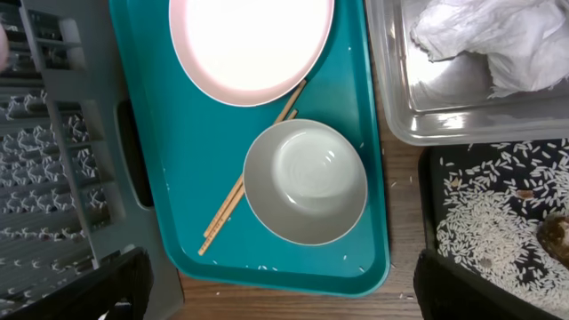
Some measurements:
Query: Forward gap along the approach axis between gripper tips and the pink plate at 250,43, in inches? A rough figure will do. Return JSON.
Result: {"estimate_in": 10}
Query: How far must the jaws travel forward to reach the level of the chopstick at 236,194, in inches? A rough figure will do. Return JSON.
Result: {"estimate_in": 9}
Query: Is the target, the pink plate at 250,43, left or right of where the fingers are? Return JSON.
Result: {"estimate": "left"}
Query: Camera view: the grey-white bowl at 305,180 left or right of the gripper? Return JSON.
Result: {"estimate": "right"}
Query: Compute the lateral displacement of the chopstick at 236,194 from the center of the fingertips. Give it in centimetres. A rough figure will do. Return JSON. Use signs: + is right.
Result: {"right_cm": -6}
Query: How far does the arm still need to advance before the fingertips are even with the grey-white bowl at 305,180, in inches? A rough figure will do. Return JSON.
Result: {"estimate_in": 8}
